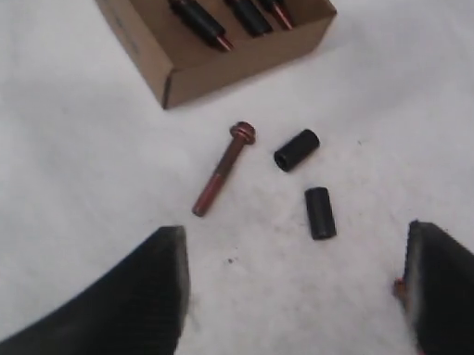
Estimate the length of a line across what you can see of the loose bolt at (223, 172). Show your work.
Actual size ≈ 7.0 cm
Edges: (204, 215), (247, 124)
Size in pixels = √((247 − 204)² + (215 − 124)²) = 101 px
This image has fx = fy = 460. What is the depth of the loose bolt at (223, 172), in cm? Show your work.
Distance = focal length × actual size / size in pixels = 460 × 7.0 / 101 = 31.9 cm
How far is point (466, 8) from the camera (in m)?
0.48
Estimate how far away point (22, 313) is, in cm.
24.5
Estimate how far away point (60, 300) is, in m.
0.25
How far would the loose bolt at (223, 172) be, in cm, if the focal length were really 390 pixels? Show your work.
Distance = focal length × actual size / size in pixels = 390 × 7.0 / 101 = 27.0 cm
